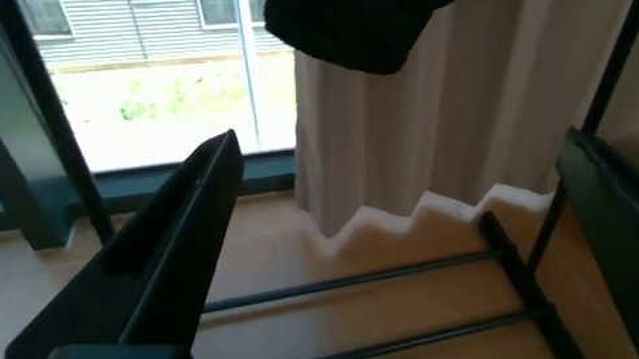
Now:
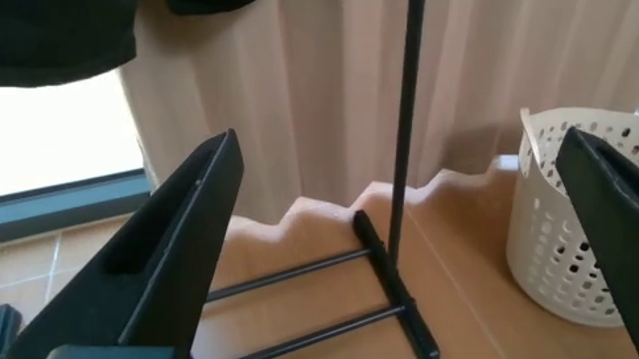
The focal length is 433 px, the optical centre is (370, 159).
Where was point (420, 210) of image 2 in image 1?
[544, 218]
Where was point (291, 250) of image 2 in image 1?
[418, 244]
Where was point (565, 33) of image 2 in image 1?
out of view
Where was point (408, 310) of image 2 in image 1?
[547, 316]
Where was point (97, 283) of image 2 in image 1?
on the gripper
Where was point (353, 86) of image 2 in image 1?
[508, 88]
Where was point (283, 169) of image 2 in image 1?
[422, 164]
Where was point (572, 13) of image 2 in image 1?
out of view
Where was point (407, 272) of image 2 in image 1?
[537, 278]
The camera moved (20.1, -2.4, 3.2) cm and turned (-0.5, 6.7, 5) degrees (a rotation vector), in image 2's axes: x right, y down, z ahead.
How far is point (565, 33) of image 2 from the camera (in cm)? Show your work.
Same point in image 1: out of view, so can't triangulate
Depth ≈ 103.7 cm
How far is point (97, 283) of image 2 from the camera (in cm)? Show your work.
Same point in image 1: it moves with the camera, so can't triangulate
Depth ≈ 12.0 cm
